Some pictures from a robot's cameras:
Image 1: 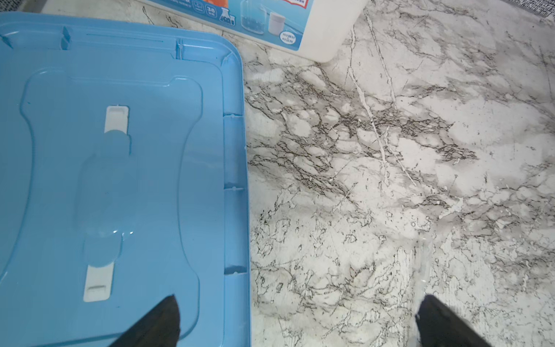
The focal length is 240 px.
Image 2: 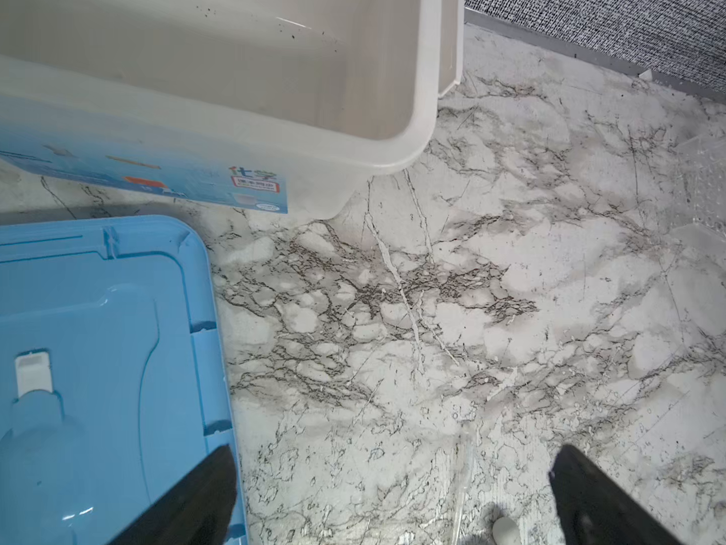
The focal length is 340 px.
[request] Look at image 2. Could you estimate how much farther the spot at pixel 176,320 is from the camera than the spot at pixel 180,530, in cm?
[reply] 21.0 cm
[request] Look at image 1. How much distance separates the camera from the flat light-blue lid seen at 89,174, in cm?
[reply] 23.6 cm
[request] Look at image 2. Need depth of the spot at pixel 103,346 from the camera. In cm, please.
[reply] 27.1 cm
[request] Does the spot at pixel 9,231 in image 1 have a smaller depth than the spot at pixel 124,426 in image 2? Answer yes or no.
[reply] yes
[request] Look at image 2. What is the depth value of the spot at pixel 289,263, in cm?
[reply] 31.3 cm
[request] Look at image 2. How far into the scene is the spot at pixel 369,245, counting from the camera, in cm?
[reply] 33.2 cm
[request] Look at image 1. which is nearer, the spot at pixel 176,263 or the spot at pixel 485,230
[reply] the spot at pixel 176,263
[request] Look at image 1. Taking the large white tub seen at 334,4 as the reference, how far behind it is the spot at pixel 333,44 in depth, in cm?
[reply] 4.8 cm
